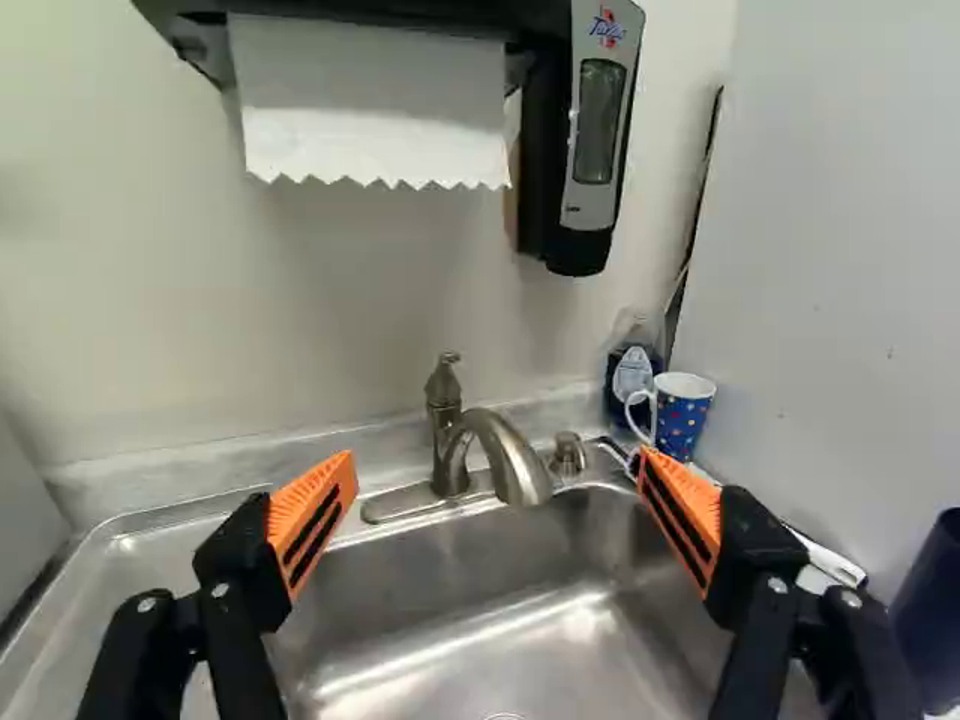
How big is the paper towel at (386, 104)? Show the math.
Physical size ~ 20.1 cm
Opposite edges: (239, 97), (503, 110)
Apparent size = sqrt((503 - 239)**2 + (110 - 97)**2) = 264 px
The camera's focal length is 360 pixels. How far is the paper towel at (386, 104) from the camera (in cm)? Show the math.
Depth = focal length * physical size / apparent size = 360 * 20.1 / 264 = 27.4 cm
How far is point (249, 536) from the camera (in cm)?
11.4
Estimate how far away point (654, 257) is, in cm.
62.3
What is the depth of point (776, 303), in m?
0.46
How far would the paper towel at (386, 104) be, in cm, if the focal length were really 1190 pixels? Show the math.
Depth = focal length * physical size / apparent size = 1190 * 20.1 / 264 = 90.6 cm
